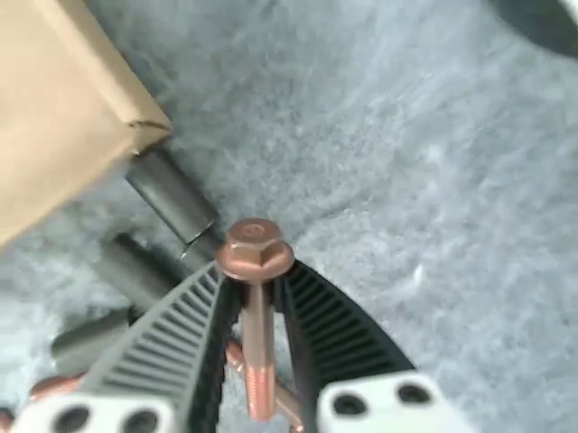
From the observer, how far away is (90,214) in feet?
0.51

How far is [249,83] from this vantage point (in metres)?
0.14

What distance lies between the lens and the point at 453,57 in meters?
0.14

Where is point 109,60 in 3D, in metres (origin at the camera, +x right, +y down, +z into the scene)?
(-0.058, -0.051, 0.131)

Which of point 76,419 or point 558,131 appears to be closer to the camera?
point 76,419

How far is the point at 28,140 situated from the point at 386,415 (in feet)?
0.49

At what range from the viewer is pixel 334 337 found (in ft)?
0.30

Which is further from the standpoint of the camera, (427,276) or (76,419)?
(427,276)

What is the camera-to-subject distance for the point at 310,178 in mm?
151

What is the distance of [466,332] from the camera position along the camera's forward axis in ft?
0.54

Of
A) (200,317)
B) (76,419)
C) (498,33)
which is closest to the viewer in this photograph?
(76,419)

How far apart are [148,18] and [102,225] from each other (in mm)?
76

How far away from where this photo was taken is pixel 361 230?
15.5 centimetres

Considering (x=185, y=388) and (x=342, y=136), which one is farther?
(x=342, y=136)

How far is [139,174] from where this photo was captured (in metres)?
0.14

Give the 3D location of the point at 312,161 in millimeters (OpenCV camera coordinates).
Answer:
(9, -21, 149)

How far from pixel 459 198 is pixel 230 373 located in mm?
115

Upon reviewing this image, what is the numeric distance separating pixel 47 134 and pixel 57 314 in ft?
0.24

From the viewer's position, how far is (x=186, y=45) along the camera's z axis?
5.45 inches

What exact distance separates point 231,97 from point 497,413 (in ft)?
0.55

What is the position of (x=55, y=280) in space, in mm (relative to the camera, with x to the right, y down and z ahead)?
(-94, 24, 164)

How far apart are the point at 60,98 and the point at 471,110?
14.4cm

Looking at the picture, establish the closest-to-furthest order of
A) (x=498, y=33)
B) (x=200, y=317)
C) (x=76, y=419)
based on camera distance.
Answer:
1. (x=76, y=419)
2. (x=200, y=317)
3. (x=498, y=33)
